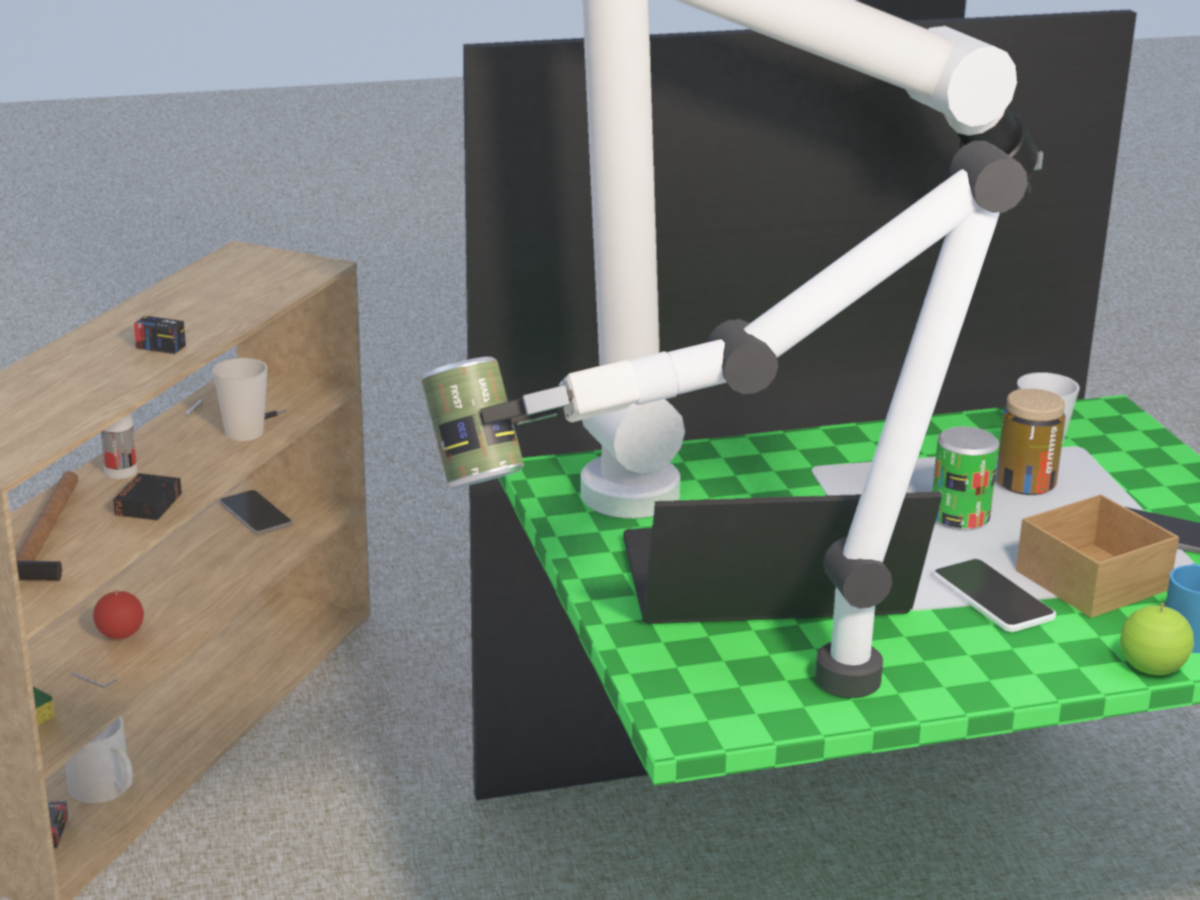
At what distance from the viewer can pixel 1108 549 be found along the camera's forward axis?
2.35 m

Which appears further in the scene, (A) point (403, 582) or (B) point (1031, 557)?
(A) point (403, 582)

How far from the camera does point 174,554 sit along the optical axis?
10.332ft

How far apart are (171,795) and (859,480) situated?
1.15 metres

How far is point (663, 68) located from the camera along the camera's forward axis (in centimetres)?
252.7

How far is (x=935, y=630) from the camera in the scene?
2198 mm

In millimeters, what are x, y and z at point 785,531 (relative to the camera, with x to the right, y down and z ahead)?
(198, 87, 2101)

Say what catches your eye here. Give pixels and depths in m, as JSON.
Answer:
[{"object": "jar", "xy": [1031, 441], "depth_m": 2.456}, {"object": "laptop", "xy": [764, 557], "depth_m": 2.129}]

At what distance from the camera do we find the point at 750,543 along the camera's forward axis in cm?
211.0

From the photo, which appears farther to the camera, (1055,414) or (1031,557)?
(1055,414)

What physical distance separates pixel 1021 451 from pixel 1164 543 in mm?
272

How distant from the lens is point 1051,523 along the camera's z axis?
7.597ft

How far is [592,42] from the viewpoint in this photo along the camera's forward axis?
218.8 cm

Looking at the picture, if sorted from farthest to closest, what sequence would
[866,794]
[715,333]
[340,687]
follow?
[340,687] > [866,794] > [715,333]

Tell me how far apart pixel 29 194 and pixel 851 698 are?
3949 mm

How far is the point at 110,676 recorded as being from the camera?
111.15 inches

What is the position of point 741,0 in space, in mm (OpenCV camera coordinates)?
(158, -501, 2192)

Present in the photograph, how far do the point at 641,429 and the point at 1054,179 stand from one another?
779 mm
